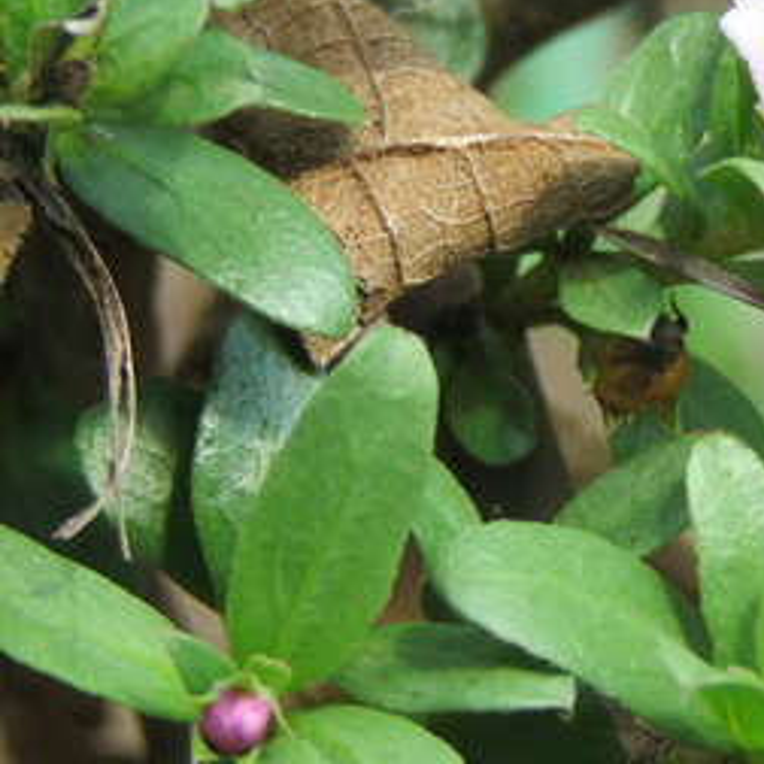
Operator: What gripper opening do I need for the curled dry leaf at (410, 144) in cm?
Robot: 1.6 cm
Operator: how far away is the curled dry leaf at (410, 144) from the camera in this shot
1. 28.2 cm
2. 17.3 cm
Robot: 2
